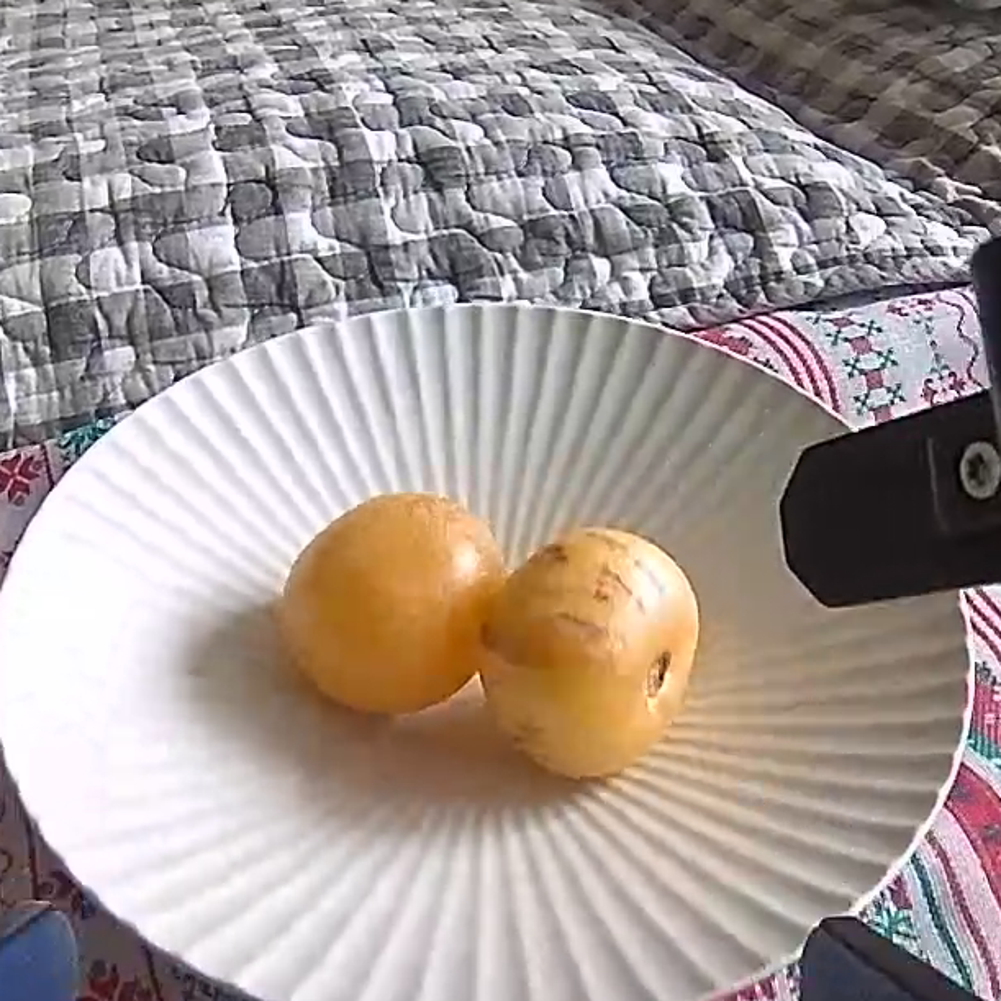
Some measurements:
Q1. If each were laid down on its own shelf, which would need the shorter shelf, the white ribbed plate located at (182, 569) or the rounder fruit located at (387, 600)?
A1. the rounder fruit

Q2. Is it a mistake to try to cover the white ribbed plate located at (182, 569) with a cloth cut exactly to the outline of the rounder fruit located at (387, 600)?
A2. yes

